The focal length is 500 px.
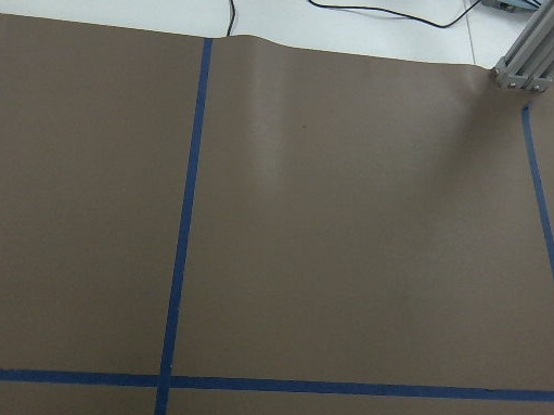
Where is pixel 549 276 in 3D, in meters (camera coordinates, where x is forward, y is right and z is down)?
(0.525, 0.291, 0.074)

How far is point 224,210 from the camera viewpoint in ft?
1.709

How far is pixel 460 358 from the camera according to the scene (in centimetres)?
47.9

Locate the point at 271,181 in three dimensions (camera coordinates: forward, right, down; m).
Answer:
(0.541, -0.006, -0.028)

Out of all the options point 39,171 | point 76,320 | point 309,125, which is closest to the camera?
point 76,320

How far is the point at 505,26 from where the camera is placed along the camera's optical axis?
83.1 cm

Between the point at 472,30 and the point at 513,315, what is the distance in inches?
20.34

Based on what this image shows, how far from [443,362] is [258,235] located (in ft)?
0.717

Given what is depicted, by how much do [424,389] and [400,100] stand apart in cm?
33.3

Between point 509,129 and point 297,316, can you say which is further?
point 509,129

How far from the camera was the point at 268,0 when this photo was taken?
2.627 ft

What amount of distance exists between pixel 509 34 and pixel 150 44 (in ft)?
1.924

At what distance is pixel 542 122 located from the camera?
24.20 inches

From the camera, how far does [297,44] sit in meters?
0.768

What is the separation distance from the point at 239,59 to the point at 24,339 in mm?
375

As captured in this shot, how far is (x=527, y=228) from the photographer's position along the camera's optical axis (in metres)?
0.548

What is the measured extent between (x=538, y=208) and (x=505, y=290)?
11.4 cm

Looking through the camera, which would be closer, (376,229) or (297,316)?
(297,316)

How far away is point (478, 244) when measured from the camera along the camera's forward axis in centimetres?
53.4

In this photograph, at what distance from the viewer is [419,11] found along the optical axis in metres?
0.826

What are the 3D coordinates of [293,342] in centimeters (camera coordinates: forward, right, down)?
(47.0, 1.5, 12.7)

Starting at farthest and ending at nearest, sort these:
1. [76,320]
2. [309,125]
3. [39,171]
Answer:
[309,125], [39,171], [76,320]
